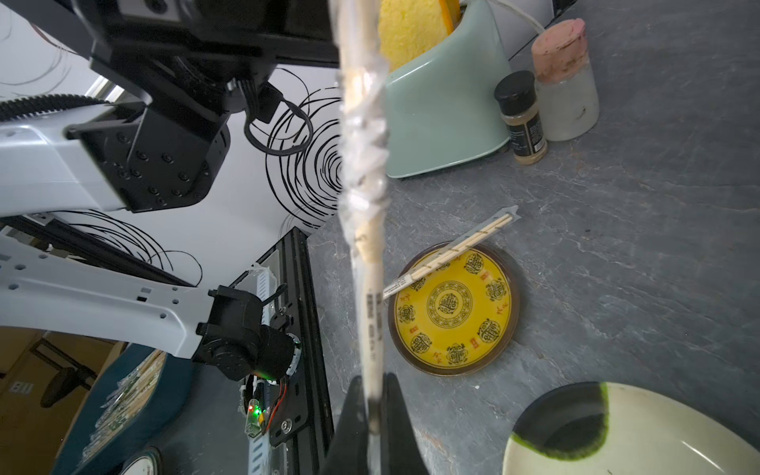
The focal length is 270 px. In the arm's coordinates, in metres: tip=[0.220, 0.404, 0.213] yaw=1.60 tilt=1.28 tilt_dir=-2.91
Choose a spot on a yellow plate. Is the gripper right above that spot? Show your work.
Yellow plate: at (452, 315)
Spot straight below the gripper: (507, 452)
Error right in the picture ≈ -0.023 m
Error up in the picture ≈ 0.119 m
Picture right, in the arm's axes = (cos(yaw), sin(yaw)) = (cos(1.60), sin(1.60)) = (-0.029, 1.000)
Picture up, in the arm's axes = (-sin(yaw), cos(yaw)) = (-1.000, -0.029)
Move = error right * picture right + error up * picture up = -0.023 * (-0.029, 1.000) + 0.119 * (-1.000, -0.029) = (-0.118, -0.026) m
Target = tip + move = (0.220, 0.404) + (-0.118, -0.026) = (0.102, 0.378) m
Distance to move = sqrt((-0.118)^2 + (-0.026)^2) = 0.121 m
Lined up (within 0.02 m)? 0.121 >= 0.02, so no
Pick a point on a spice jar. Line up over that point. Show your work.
Spice jar: at (515, 91)
Spot straight below the gripper: (507, 452)
Error right in the picture ≈ 0.124 m
Error up in the picture ≈ 0.277 m
Picture right, in the arm's axes = (cos(yaw), sin(yaw)) = (cos(1.60), sin(1.60)) = (-0.029, 1.000)
Picture up, in the arm's axes = (-sin(yaw), cos(yaw)) = (-1.000, -0.029)
Move = error right * picture right + error up * picture up = 0.124 * (-0.029, 1.000) + 0.277 * (-1.000, -0.029) = (-0.281, 0.116) m
Target = tip + move = (0.220, 0.404) + (-0.281, 0.116) = (-0.061, 0.520) m
Distance to move = sqrt((-0.281)^2 + 0.116^2) = 0.304 m
Lined up to begin with (within 0.02 m)? 0.304 >= 0.02, so no
